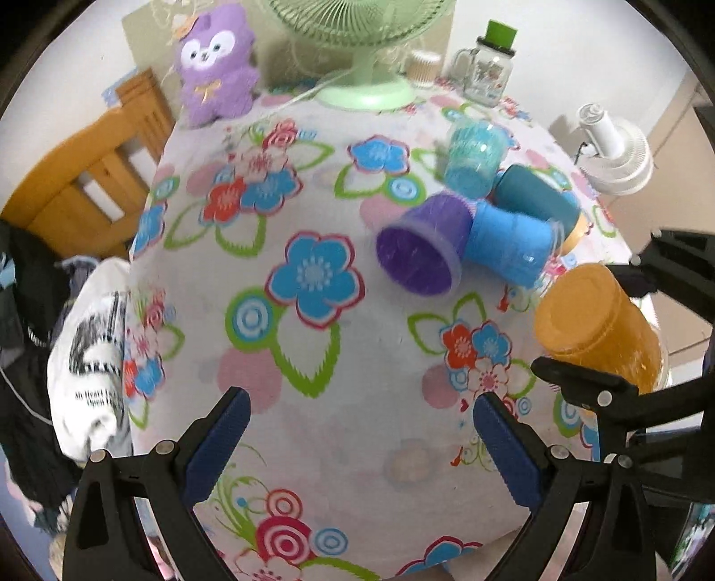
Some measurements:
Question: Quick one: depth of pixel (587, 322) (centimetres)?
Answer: Around 9.0 cm.

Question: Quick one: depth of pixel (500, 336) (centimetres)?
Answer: Around 22.5 cm.

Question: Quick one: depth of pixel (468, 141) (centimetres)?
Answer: Around 23.7 cm.

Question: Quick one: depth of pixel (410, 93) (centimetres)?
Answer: Around 35.0 cm.

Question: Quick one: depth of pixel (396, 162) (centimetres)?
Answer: Around 29.3 cm.

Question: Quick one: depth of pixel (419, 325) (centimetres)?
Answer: Around 22.7 cm.

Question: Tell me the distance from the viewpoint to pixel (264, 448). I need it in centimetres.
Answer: Around 18.8 cm.

